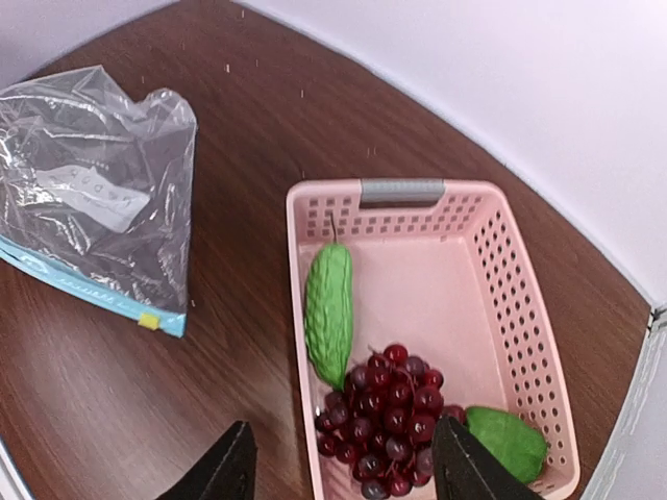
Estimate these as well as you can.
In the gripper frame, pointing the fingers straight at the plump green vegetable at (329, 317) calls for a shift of 0.9 cm left and 8.0 cm down.
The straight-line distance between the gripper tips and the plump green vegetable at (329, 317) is 19.4 cm.
